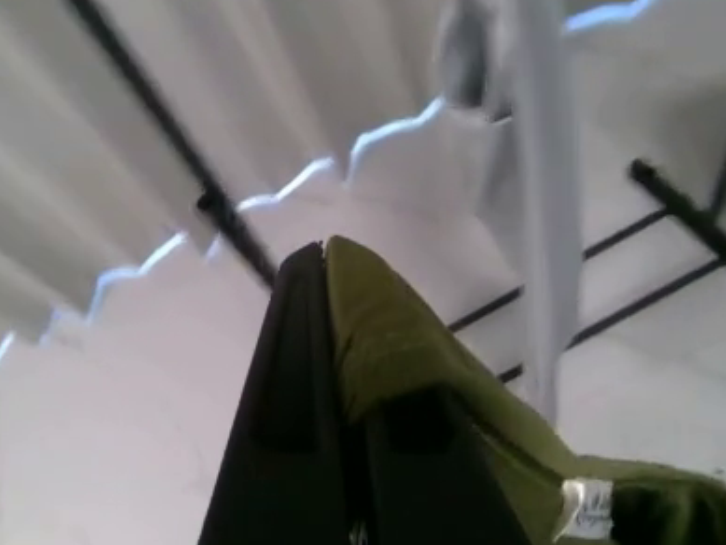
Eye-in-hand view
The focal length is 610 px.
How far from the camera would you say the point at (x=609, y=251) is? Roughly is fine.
131 cm.
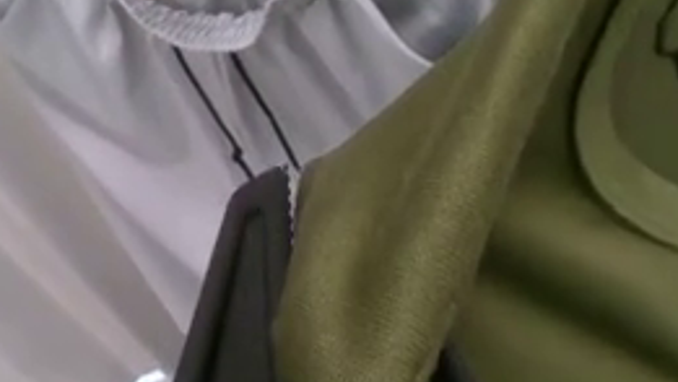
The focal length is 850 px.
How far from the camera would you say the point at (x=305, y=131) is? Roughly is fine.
66 cm.
